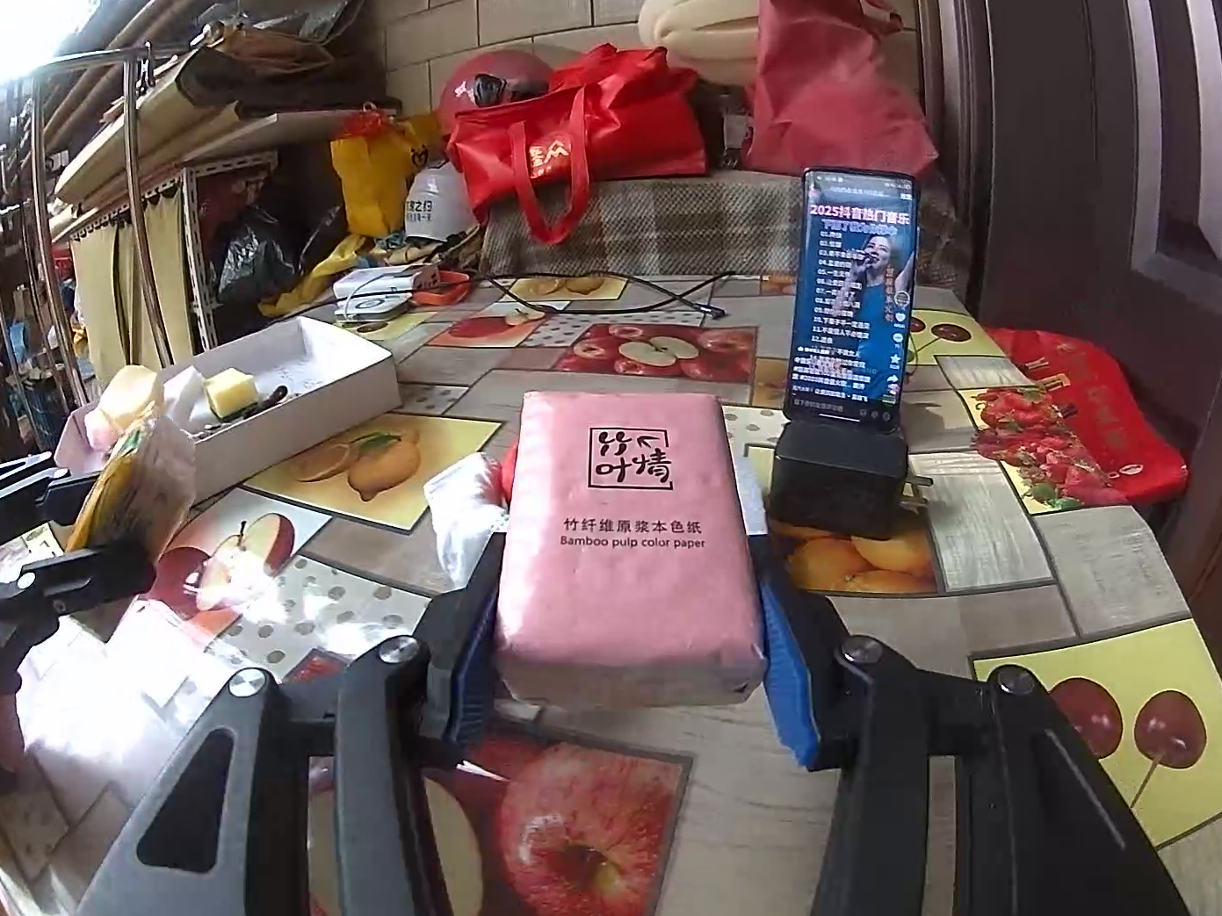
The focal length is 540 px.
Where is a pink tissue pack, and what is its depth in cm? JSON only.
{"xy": [629, 540], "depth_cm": 10.1}
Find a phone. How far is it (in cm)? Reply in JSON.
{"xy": [853, 299], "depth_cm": 30.0}
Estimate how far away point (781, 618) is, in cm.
8.5
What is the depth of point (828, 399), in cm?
31.6
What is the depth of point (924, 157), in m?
0.552
